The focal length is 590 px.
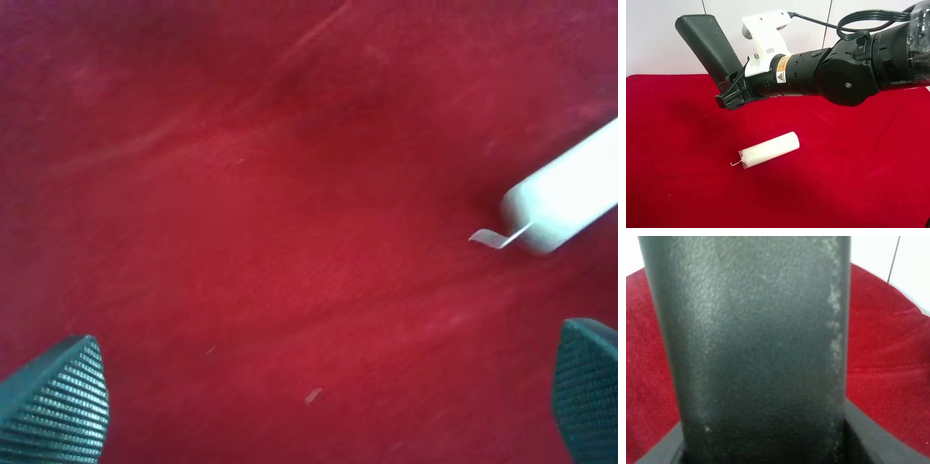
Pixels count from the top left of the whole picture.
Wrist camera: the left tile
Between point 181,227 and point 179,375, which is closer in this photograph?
point 179,375

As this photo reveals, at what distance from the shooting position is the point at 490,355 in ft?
1.219

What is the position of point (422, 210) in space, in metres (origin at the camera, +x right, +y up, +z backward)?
(0.077, 0.016, -0.414)

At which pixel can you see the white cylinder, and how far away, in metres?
(570, 193), 0.400 metres

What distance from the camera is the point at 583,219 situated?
39.4cm

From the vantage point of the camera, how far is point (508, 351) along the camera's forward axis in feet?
1.228

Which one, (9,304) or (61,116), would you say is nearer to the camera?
(9,304)

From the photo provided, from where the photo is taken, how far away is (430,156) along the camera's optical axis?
43.5cm

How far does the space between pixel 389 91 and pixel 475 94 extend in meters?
0.068

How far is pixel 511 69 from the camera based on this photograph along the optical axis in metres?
0.483

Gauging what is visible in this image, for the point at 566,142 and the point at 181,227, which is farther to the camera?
the point at 566,142

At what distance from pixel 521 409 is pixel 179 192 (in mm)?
256

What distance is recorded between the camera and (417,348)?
0.368 meters

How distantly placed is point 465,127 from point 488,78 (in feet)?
0.181

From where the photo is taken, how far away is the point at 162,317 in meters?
0.357

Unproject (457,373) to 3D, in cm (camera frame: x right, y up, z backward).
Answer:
(9.0, -8.6, -36.4)

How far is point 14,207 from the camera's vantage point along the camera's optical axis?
377mm

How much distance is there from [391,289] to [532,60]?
246 millimetres
